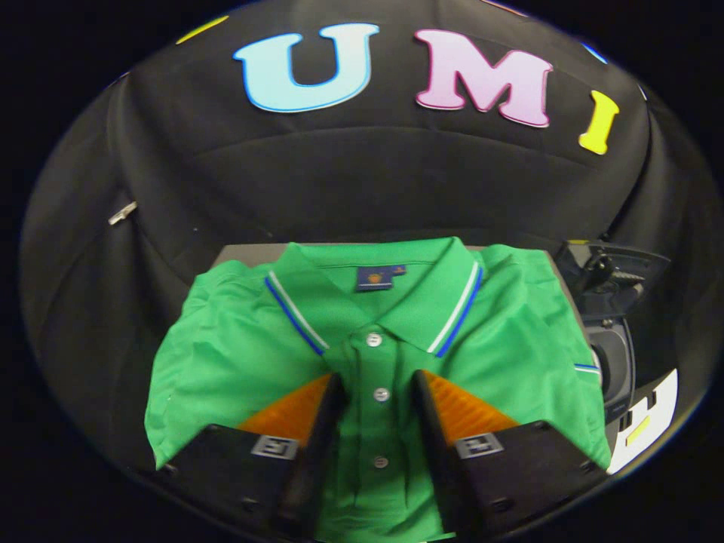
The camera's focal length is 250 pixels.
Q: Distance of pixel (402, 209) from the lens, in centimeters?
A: around 66.1 cm
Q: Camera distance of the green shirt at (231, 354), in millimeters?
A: around 151 mm
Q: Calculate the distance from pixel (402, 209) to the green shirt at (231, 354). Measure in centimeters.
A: around 61.0 cm
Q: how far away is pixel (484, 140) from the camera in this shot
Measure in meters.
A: around 0.480 m
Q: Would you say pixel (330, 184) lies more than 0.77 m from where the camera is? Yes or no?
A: no
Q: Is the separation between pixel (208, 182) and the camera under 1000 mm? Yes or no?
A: yes
